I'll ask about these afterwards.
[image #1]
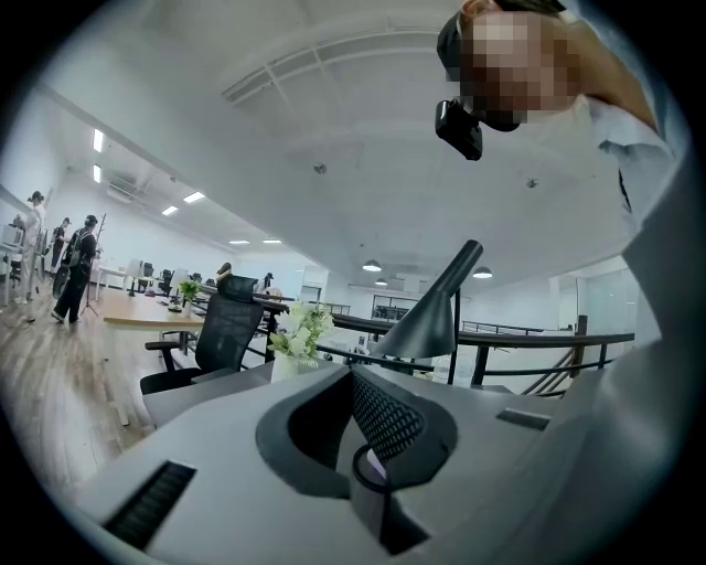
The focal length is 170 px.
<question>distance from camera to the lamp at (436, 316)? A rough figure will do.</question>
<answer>About 1 ft</answer>
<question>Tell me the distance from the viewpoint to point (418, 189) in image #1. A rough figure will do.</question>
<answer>About 9 ft</answer>
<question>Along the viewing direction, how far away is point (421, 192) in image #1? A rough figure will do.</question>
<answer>About 10 ft</answer>
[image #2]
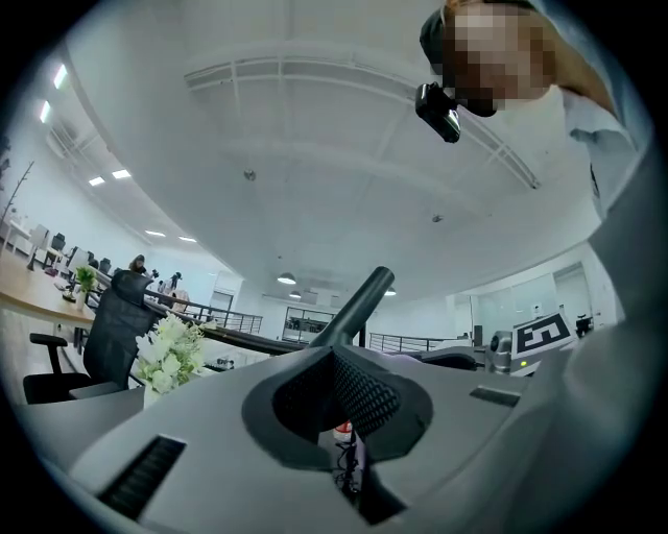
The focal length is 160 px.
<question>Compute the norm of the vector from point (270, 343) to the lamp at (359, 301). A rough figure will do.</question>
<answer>About 2 ft</answer>
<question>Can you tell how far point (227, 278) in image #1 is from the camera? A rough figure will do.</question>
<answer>About 3 ft</answer>
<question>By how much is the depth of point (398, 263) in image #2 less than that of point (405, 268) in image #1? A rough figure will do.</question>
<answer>6 ft</answer>
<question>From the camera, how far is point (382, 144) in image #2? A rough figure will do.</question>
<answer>About 6 ft</answer>
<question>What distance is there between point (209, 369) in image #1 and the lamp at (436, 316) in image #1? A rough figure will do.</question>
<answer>About 4 ft</answer>
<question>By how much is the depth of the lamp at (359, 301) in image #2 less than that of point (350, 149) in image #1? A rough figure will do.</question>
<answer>7 ft</answer>
